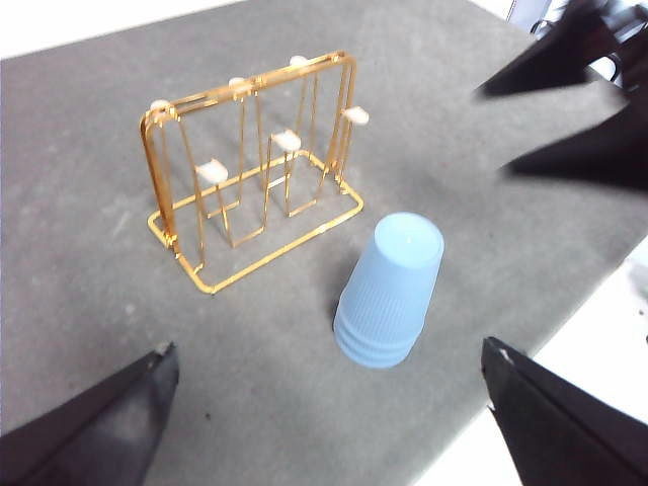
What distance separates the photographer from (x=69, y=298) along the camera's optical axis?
45.9 cm

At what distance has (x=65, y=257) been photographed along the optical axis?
487 mm

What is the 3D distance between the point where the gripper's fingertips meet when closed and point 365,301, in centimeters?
27.9

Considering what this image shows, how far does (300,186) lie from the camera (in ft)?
1.97

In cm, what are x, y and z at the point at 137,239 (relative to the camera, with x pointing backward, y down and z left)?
(-51.4, -0.4, 21.6)

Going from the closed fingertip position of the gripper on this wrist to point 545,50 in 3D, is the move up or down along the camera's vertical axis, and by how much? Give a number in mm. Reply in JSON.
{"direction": "up", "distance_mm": 139}

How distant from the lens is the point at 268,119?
678mm

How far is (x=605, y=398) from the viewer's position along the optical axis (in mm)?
463

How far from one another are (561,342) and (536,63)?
339mm

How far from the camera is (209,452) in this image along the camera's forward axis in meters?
0.39

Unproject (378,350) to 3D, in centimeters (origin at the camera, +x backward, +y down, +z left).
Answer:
(-43.2, 10.1, -4.4)

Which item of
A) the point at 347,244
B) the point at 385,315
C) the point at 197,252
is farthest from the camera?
the point at 347,244

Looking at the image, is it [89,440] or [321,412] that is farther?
[321,412]

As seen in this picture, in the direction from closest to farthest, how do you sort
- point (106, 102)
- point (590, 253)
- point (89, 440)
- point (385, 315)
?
point (89, 440), point (385, 315), point (590, 253), point (106, 102)

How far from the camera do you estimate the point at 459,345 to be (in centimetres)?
48.1

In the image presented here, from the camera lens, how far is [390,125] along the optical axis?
70.8 cm

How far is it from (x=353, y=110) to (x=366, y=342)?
0.23m

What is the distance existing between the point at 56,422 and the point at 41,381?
393 mm

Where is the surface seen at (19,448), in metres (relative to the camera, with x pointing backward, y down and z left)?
(-0.076, 0.034, 0.051)

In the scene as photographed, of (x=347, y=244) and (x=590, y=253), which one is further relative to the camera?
(x=590, y=253)

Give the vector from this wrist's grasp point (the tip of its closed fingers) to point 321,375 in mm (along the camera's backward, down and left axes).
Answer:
(-319, 97, 11)

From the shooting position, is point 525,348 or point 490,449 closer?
point 490,449

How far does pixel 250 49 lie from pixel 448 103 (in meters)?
0.35

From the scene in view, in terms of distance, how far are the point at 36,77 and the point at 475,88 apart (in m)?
0.69

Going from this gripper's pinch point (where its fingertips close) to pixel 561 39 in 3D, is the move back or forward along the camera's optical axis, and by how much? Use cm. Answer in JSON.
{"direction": "forward", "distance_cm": 13.3}

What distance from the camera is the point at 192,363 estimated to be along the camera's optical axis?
17.02 inches

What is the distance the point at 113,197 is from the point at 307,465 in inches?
14.68
